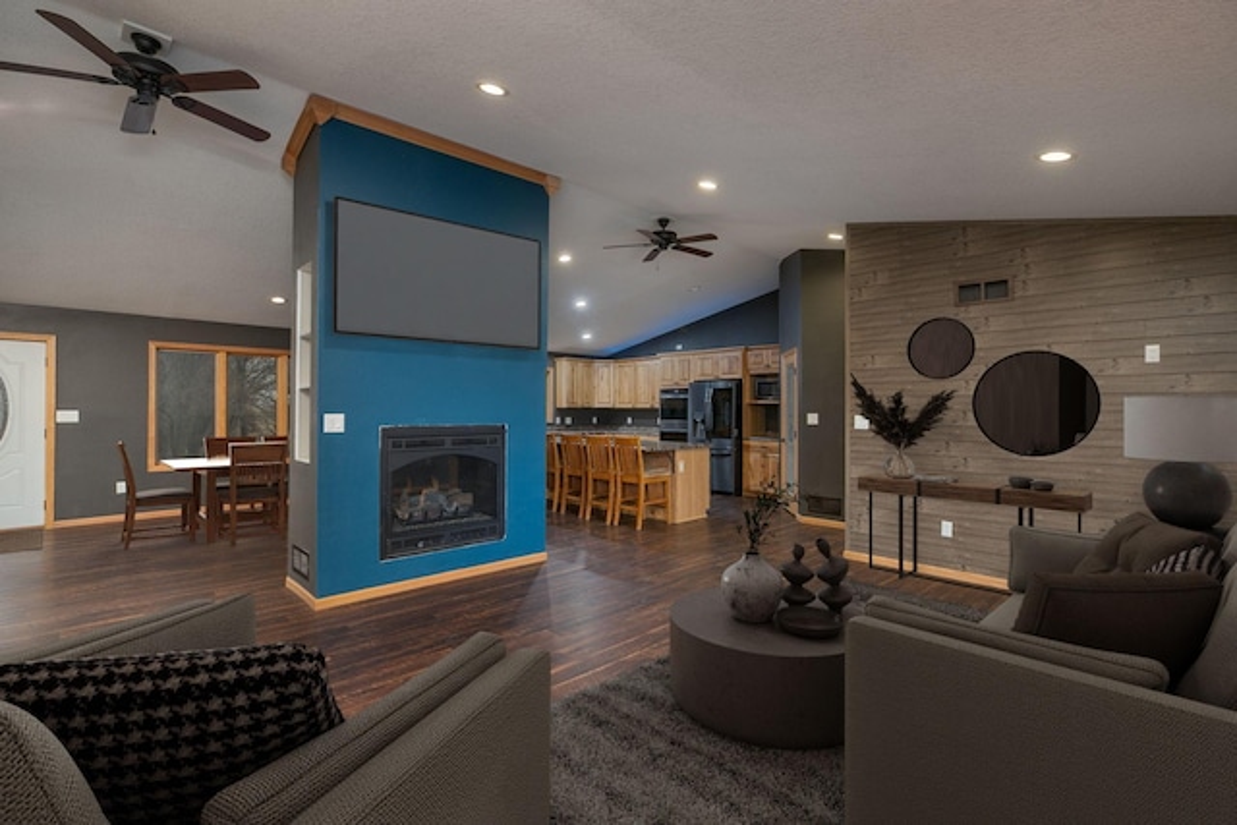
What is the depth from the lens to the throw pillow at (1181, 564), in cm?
179.0
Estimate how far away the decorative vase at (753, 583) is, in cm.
235.4
